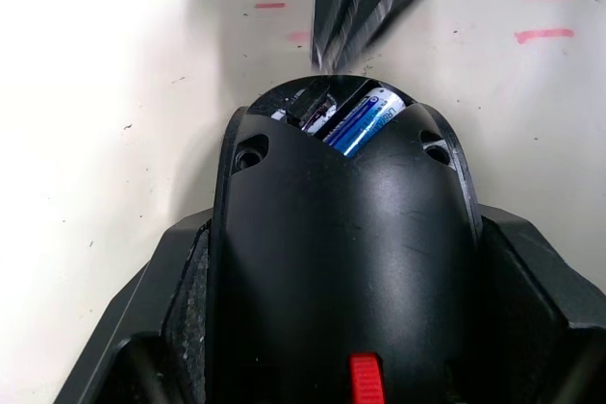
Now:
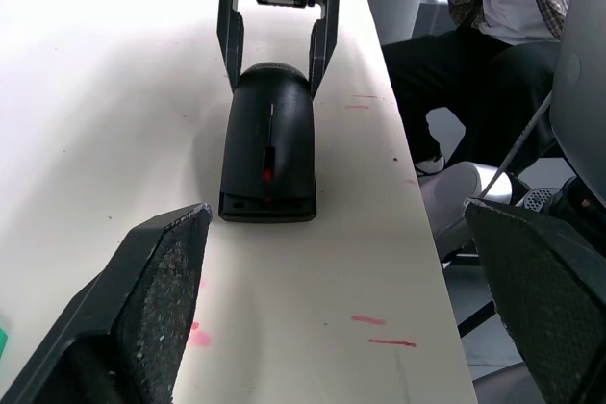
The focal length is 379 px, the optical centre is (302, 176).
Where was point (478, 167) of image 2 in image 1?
out of view
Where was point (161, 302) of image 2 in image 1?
on the gripper
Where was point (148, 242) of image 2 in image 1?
on the gripper
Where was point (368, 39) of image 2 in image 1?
out of view
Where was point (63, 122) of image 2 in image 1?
out of view
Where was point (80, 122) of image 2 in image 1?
out of view
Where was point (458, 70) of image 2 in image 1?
out of view
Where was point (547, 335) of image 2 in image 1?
on the gripper
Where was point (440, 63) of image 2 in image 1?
out of view
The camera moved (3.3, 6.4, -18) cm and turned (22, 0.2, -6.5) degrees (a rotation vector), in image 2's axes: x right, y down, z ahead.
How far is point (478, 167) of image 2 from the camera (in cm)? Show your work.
Same point in image 1: out of view, so can't triangulate
Depth by eye ≈ 47.0 cm
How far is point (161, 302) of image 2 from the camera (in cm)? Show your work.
Same point in image 1: it moves with the camera, so can't triangulate
Depth by eye ≈ 6.8 cm
